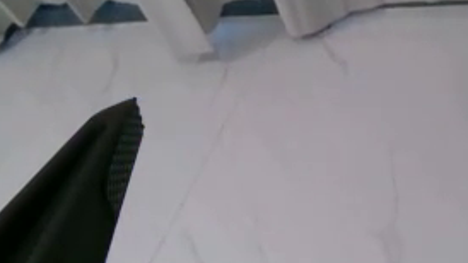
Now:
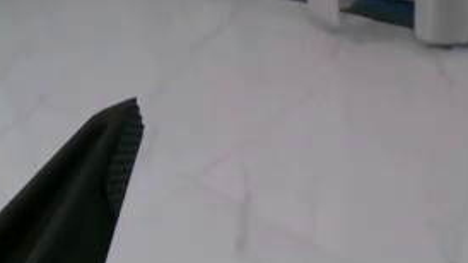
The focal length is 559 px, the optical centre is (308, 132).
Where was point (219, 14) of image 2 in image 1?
[101, 66]
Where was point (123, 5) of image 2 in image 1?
[3, 89]
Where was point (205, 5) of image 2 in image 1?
[84, 59]
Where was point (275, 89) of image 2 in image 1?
[186, 136]
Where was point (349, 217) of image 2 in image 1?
[298, 255]
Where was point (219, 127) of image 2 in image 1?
[149, 200]
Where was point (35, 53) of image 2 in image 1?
out of view
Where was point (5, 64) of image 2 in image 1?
out of view
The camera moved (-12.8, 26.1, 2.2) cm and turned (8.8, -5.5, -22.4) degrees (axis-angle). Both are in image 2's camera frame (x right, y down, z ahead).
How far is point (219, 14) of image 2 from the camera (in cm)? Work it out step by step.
Match in image 1: (101, 66)
Lens distortion: small
Corrected for the turn = (101, 66) rotated by (-8.8, 5.5, 22.4) degrees = (184, 90)
Disparity in y = 90 − 14 = 76 px
Pixels from centre = 90 − 132 = -42 px
Depth = (focal length × move down − pixels from centre × move ahead) ÷ disparity = (559 × 26.1 − (-42) × 2.2) ÷ 76 = (14589.9 − (-92.4)) ÷ 76 = 14682.3 ÷ 76 = 193.2 cm
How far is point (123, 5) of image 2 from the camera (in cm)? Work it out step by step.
Match in image 1: (3, 89)
Lens distortion: small
Corrected for the turn = (3, 89) rotated by (-8.8, 5.5, 22.4) degrees = (93, 76)
Disparity in y = 76 − 5 = 71 px
Pixels from centre = 76 − 132 = -56 px
Depth = (focal length × move down − pixels from centre × move ahead) ÷ disparity = (559 × 26.1 − (-56) × 2.2) ÷ 71 = (14589.9 − (-123.2)) ÷ 71 = 14713.1 ÷ 71 = 207.2 cm
